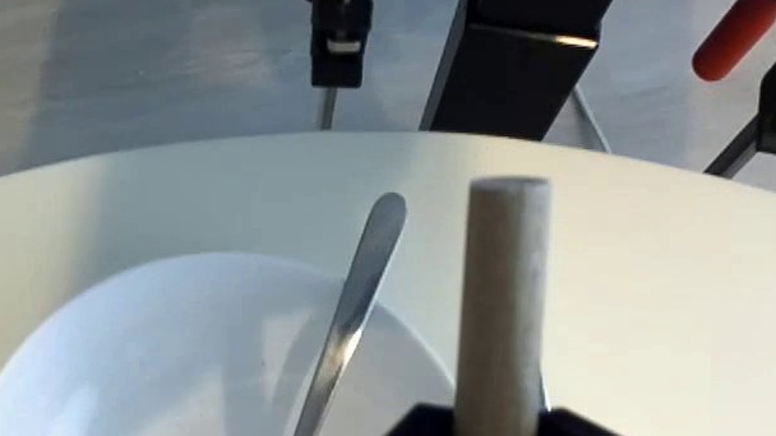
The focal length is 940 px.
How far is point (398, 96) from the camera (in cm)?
122.1
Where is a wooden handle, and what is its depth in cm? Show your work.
Position in the image: (509, 200)
Endpoints: (454, 411), (538, 416)
Span in the image = √((538 − 454)² + (416 − 411)²) = 84 px
Physical span ≈ 1.3 cm
Depth = focal length × physical span ÷ span in the image = 940 × 1.3 ÷ 84 = 14.5 cm
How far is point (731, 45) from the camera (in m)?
0.49
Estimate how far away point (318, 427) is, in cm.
33.5
